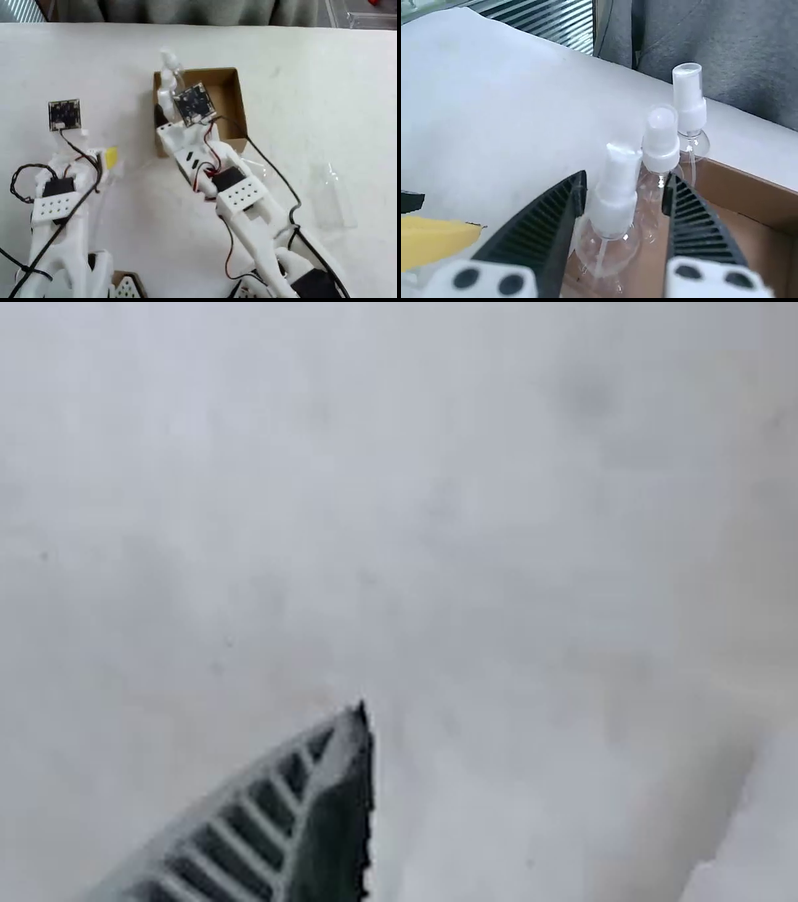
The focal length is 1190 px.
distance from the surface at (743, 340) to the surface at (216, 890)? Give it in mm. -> roughly 135 millimeters
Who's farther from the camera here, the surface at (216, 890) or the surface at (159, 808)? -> the surface at (159, 808)
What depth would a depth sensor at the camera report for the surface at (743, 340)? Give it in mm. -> roughly 194 millimeters
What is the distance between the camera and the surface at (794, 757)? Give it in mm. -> roughly 177 millimeters
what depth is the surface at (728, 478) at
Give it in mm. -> roughly 189 millimeters
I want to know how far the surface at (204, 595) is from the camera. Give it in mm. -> roughly 196 millimeters
